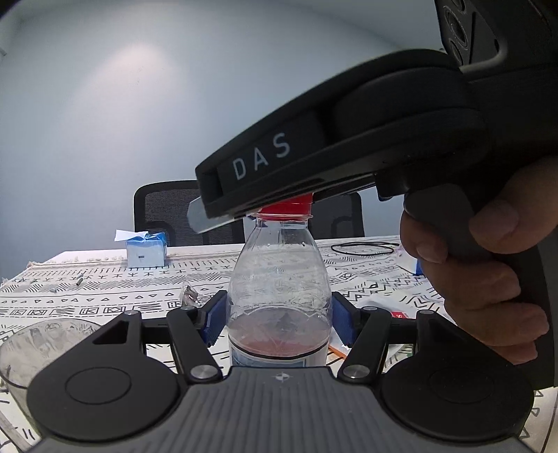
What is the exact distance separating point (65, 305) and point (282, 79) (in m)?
1.952

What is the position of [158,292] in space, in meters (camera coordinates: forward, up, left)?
(0.444, -0.102, 0.231)

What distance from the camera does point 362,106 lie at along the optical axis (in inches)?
1.73

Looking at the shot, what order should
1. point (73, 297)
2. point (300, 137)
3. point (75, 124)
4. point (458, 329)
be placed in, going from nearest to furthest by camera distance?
point (300, 137) < point (458, 329) < point (73, 297) < point (75, 124)

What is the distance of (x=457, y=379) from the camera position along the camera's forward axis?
4.9cm

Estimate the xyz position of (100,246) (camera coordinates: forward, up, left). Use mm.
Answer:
(1382, -53, 1162)

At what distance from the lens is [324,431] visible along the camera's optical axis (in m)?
0.042

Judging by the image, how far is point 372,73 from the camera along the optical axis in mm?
40

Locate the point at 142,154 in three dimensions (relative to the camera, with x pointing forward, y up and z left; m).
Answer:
(1.437, 0.534, 0.892)

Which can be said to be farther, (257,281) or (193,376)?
(257,281)

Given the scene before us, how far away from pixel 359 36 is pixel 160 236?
2.623 meters

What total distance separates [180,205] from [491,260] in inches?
41.14

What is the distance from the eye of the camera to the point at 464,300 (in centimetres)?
7.9

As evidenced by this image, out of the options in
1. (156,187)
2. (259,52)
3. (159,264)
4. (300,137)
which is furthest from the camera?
(259,52)

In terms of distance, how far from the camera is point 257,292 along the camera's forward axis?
0.381ft

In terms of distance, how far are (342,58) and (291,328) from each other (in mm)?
2476

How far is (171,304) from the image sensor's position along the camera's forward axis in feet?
1.292

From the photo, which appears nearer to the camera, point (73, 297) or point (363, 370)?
point (363, 370)

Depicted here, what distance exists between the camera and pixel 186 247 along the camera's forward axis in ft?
2.798

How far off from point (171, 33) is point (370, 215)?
7.100ft

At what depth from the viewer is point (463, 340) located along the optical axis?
2.60 inches

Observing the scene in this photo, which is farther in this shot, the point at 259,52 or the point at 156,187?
the point at 259,52

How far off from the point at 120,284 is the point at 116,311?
0.479ft
